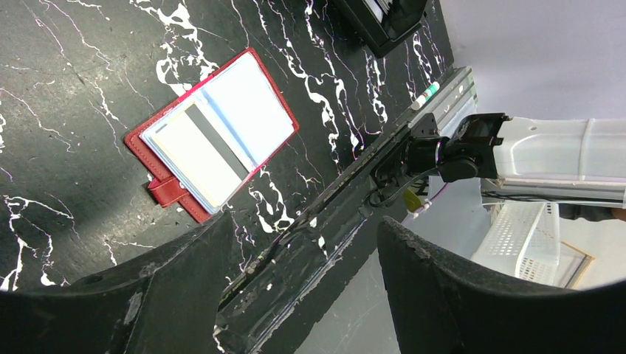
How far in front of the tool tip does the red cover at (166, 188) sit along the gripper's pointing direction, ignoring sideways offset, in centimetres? 8.7 cm
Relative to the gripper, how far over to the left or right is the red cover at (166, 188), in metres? Left: 0.118 m
